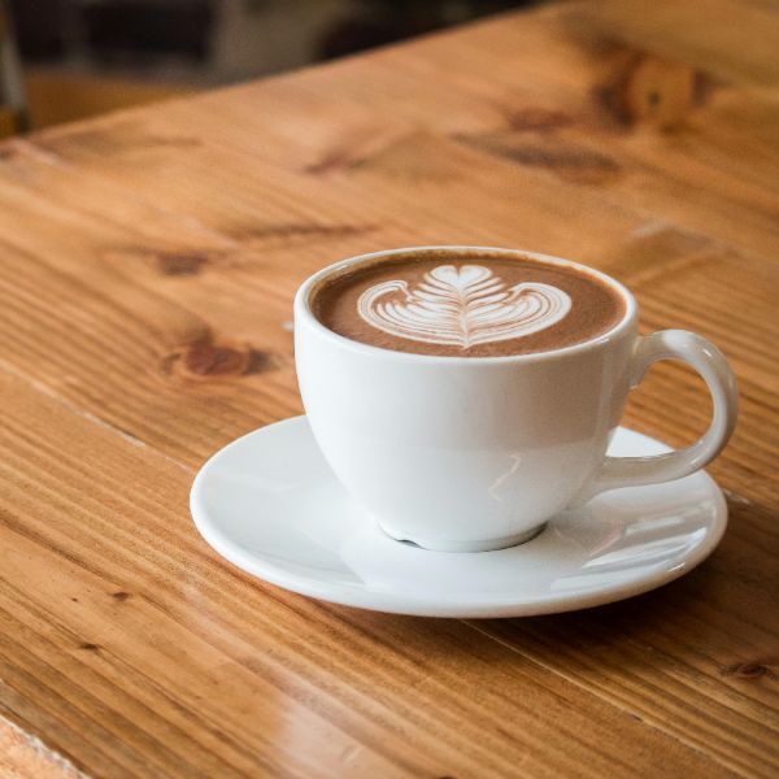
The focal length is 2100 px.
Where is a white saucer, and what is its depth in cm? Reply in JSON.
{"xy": [397, 577], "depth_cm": 59.1}
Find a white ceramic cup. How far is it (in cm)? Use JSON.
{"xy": [490, 422], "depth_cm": 58.5}
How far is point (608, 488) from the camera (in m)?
0.625
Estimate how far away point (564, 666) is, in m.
0.570
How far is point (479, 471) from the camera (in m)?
0.593
